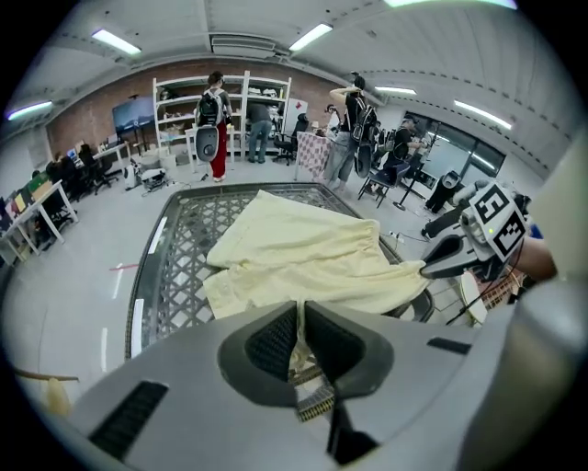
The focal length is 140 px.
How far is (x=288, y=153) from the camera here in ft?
9.93

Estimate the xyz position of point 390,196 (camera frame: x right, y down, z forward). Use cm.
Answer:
(205.7, -83.9, 266.1)

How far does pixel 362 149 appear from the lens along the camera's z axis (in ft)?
4.79

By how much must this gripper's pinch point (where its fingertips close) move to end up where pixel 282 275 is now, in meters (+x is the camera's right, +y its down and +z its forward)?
(-0.032, 0.020, 0.130)

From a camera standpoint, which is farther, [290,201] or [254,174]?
[254,174]

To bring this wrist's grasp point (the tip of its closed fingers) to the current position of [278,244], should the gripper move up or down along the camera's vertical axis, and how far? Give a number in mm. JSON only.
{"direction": "up", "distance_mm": 33}

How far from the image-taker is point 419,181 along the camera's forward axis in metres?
3.25

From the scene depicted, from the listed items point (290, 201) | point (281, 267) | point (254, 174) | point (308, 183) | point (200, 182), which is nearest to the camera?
point (281, 267)

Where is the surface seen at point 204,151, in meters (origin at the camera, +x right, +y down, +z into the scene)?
(-1.138, -1.033, 1.386)

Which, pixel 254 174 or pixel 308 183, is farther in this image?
pixel 254 174

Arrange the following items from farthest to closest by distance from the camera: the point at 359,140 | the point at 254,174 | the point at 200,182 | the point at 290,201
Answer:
the point at 254,174
the point at 200,182
the point at 359,140
the point at 290,201

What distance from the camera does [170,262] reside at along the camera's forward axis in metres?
0.23

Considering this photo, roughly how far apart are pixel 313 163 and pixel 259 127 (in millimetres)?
1649

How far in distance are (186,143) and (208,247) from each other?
3.78m

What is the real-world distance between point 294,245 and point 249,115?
3574 mm

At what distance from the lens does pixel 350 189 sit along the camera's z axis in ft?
7.93

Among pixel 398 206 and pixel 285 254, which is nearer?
pixel 285 254

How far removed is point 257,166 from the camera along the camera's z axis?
2.61m

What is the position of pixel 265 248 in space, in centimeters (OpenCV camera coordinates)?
(-6.3, 3.0, 28.2)

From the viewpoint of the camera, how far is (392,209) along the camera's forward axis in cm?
218.2

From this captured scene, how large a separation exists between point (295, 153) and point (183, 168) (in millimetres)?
2479

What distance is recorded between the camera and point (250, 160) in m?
2.76

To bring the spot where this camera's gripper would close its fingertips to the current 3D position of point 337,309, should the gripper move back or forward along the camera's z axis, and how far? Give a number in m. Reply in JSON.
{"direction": "back", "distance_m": 0.023}

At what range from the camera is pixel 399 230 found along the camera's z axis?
169.1cm

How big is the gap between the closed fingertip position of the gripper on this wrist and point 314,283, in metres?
0.11

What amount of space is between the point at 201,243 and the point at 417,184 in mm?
5234

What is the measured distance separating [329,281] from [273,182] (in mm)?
452
